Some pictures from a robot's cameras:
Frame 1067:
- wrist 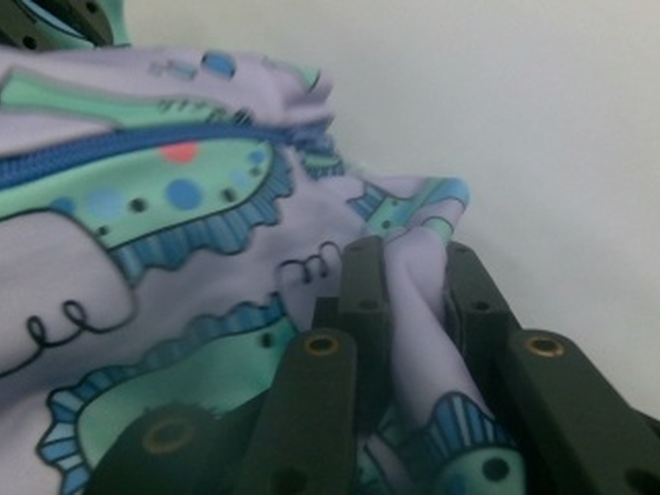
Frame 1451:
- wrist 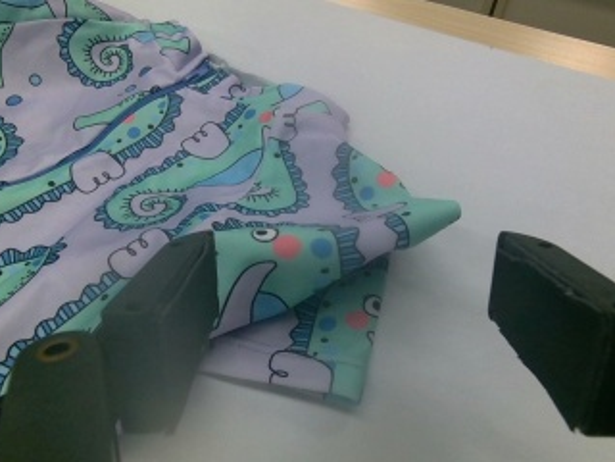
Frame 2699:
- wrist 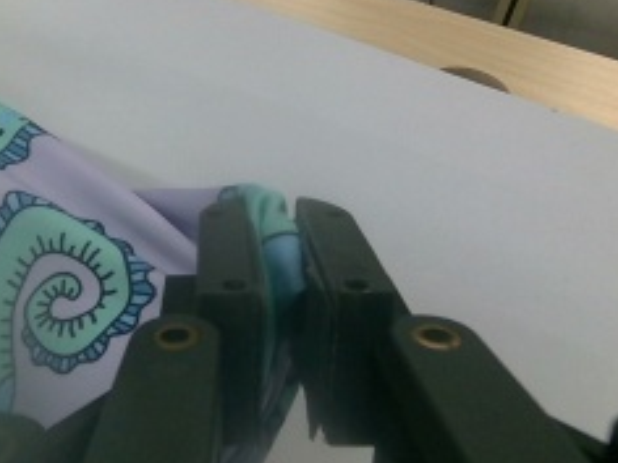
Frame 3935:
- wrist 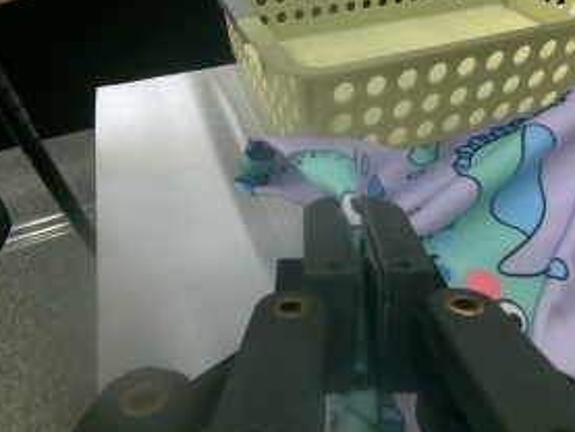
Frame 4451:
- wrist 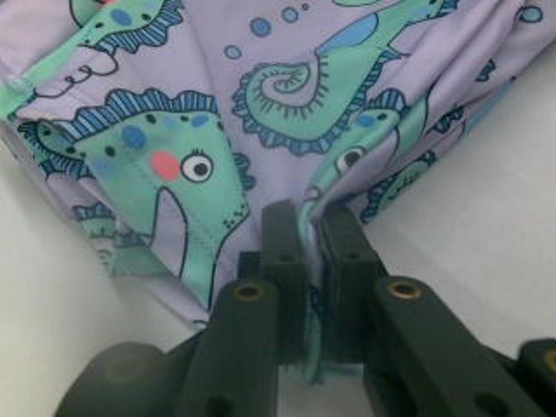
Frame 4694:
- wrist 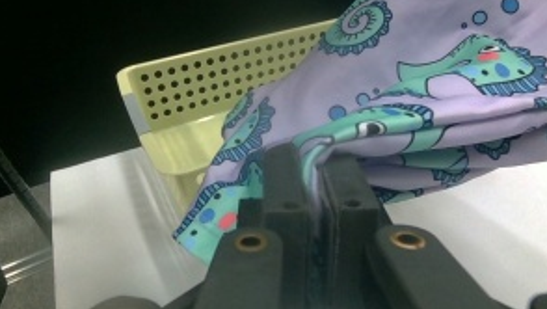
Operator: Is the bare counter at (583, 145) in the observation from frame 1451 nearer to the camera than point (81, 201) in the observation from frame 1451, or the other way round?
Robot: Point (81, 201) in the observation from frame 1451
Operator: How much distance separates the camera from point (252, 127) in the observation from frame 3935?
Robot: Roughly 29.1 centimeters
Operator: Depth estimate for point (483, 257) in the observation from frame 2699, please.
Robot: Roughly 25.1 centimeters
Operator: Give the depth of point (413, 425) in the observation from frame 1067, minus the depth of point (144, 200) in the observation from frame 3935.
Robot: -17.3 centimeters
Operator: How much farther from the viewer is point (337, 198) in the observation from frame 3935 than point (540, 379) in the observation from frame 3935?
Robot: Roughly 6.4 centimeters
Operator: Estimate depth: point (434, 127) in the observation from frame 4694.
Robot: Roughly 10.6 centimeters
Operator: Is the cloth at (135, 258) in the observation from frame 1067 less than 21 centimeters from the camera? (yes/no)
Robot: Yes
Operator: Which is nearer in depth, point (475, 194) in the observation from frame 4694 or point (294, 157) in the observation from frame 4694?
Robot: Point (294, 157) in the observation from frame 4694
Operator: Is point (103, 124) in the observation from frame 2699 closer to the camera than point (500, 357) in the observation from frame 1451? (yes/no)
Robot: No
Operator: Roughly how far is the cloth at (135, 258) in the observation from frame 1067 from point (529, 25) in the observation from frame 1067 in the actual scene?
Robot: Roughly 22.5 centimeters
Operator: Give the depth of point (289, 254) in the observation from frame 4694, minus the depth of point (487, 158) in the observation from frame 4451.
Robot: -4.4 centimeters
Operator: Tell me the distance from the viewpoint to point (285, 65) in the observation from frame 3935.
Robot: Roughly 17.9 centimeters
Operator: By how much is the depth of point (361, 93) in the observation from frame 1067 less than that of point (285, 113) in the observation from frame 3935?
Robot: 4.0 centimeters
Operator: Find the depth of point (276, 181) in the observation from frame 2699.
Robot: Roughly 26.6 centimeters
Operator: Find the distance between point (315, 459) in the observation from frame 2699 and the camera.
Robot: Roughly 18.9 centimeters
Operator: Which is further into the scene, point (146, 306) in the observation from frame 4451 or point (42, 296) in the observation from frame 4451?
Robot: Point (42, 296) in the observation from frame 4451
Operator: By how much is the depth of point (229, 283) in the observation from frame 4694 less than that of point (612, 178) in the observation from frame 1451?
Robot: 14.4 centimeters
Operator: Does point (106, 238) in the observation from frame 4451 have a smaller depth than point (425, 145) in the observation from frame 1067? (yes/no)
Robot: Yes
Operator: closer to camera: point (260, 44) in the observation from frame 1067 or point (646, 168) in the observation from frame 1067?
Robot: Point (646, 168) in the observation from frame 1067
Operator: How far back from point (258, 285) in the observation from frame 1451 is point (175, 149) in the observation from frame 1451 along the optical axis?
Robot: Roughly 6.9 centimeters
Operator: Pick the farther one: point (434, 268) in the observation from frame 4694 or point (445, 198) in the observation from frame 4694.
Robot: Point (445, 198) in the observation from frame 4694
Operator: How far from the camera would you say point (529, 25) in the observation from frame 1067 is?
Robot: Roughly 22.3 centimeters
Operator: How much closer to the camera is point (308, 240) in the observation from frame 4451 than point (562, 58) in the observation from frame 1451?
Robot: 22.4 centimeters
